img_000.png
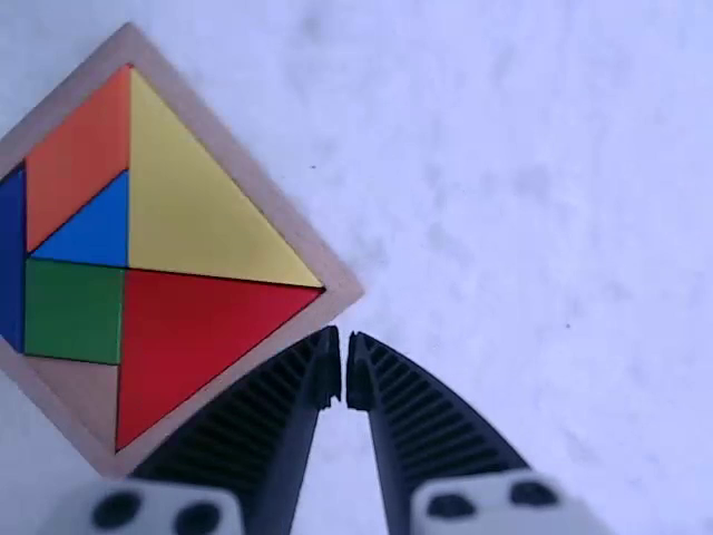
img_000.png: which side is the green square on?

left

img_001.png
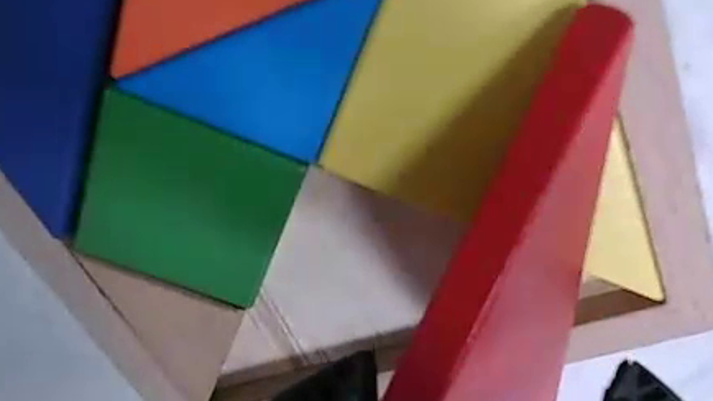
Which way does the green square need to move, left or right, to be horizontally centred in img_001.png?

right

